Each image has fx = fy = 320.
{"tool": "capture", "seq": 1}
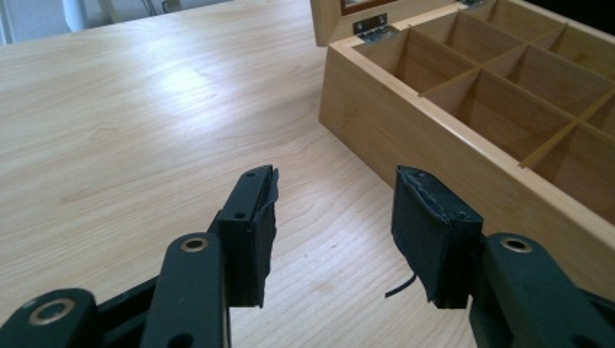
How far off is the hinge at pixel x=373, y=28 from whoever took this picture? 25.2 cm.
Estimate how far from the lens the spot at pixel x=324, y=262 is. 20.1 cm.
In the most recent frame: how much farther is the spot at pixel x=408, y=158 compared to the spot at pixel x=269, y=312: 3.5 cm.
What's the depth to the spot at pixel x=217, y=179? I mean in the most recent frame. 23.8 cm.
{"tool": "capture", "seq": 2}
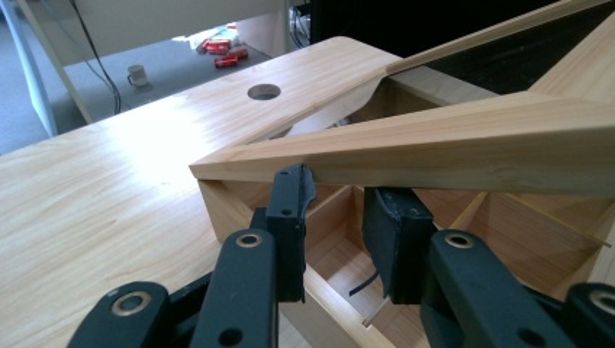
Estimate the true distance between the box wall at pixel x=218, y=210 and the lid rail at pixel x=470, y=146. 19.3 cm.
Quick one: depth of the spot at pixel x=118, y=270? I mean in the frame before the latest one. 18.9 cm.
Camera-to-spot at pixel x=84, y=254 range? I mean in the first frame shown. 19.4 cm.
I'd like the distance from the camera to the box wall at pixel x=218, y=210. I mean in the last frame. 23.0 cm.
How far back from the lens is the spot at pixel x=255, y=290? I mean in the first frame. 7.6 cm.
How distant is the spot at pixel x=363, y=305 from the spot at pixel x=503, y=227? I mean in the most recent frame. 11.7 cm.
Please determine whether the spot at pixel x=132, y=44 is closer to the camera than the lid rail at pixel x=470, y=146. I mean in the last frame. No.
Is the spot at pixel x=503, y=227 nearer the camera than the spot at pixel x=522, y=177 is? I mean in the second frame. No.
